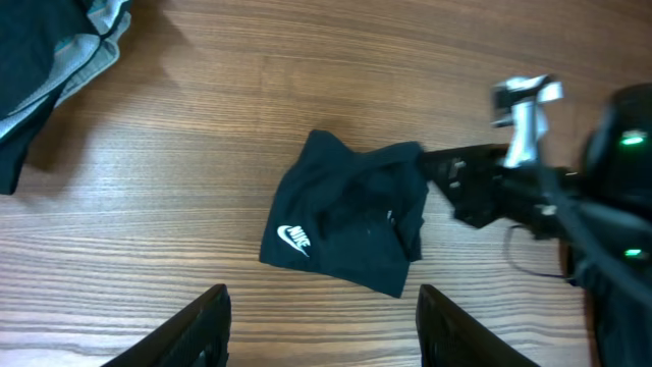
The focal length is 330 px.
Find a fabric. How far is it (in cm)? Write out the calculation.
Position in the image: (344, 220)
Endpoints: (279, 187), (422, 224)
Size in the image = √((422 − 279)² + (224 − 187)²) = 148 px
True size ≈ 18.3 cm
Distance from the camera = focal length × true size ÷ size in the image = 330 × 18.3 ÷ 148 = 40.8 cm
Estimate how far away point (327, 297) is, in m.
0.401
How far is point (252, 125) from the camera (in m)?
0.388
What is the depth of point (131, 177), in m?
0.356
